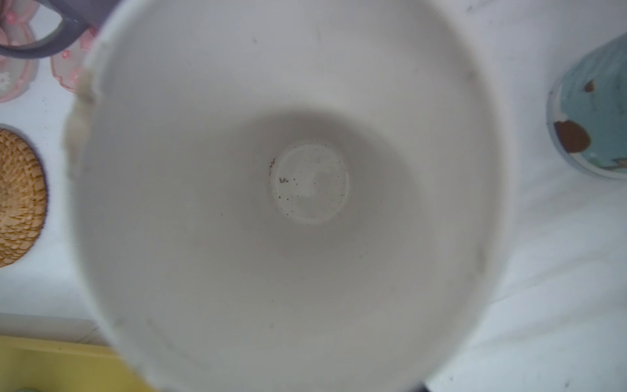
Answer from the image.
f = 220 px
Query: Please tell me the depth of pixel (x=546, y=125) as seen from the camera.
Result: 5.2 inches
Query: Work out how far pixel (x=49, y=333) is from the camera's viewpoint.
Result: 6.9 inches
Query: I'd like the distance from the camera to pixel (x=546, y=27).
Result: 5.2 inches
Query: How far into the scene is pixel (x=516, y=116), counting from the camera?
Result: 5.3 inches
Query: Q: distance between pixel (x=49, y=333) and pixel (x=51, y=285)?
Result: 1.4 inches
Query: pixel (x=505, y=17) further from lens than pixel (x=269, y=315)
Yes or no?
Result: Yes
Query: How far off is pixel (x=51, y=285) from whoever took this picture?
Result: 6.8 inches
